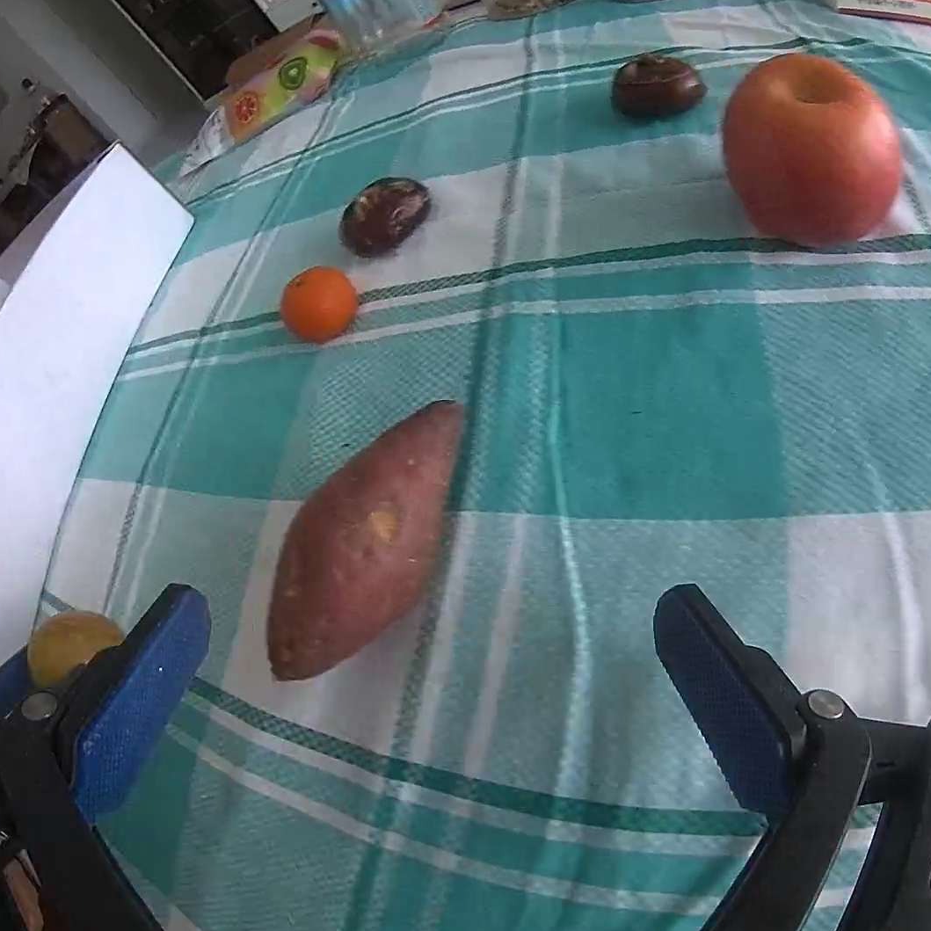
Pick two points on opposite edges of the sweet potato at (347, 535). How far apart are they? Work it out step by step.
Physical size ≈ 4.1 cm
Edges: (291, 522), (437, 557)
Size in pixels = √((437 - 291)² + (557 - 522)²) = 150 px
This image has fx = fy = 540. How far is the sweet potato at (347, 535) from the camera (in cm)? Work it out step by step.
Depth = focal length × physical size / size in pixels = 540 × 4.1 / 150 = 14.8 cm
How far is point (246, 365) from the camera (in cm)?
25.5
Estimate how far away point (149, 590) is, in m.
0.214
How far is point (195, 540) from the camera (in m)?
0.214
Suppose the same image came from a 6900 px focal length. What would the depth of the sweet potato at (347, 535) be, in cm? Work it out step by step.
Depth = focal length × physical size / size in pixels = 6900 × 4.1 / 150 = 188.6 cm
